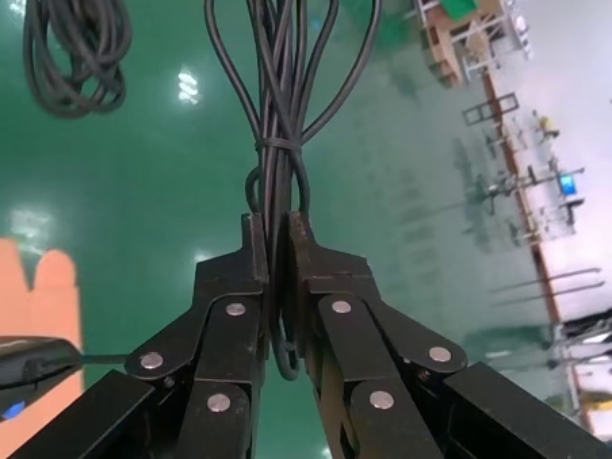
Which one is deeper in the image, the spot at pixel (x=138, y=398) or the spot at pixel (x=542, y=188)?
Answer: The spot at pixel (x=542, y=188) lies farther out.
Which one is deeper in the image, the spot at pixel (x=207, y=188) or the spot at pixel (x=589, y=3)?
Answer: The spot at pixel (x=589, y=3) lies farther out.
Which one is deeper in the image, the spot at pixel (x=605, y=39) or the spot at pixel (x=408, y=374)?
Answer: The spot at pixel (x=605, y=39) lies farther out.
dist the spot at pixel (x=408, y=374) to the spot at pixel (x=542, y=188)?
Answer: Roughly 5.34 m.
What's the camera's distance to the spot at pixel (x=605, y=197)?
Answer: I'd say 4.91 m.
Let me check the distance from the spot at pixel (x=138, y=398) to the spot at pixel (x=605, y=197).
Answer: About 5.37 m.
